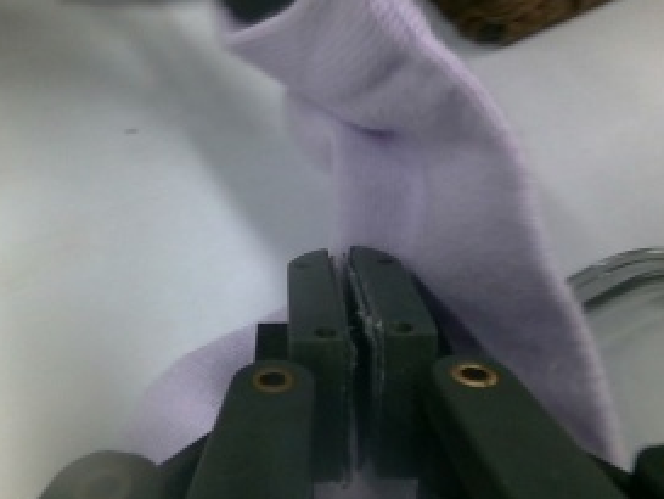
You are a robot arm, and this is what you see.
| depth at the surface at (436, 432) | 7 centimetres |
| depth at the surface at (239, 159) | 14 centimetres |
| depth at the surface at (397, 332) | 7 centimetres |
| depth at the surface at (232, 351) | 10 centimetres |
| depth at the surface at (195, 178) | 14 centimetres |
